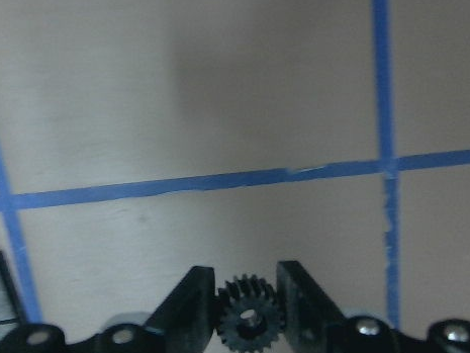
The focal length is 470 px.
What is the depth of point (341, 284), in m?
0.320
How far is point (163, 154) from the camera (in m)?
0.290
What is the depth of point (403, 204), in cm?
30.7
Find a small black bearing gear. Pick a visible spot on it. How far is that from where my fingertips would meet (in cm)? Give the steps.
Where the fingertips would meet: pixel (243, 287), depth: about 16.0 cm
Small black bearing gear: pixel (255, 299), depth: about 13.2 cm
Ahead = object depth - fingertip depth = 13.2 - 16.0 = -2.8 cm
Right of the fingertips: about 0.1 cm
Down from the fingertips: about -0.7 cm
Total distance = sqrt(ahead^2 + right^2 + down^2) = sqrt((-2.8)^2 + 0.1^2 + (-0.7)^2) = 2.9 cm
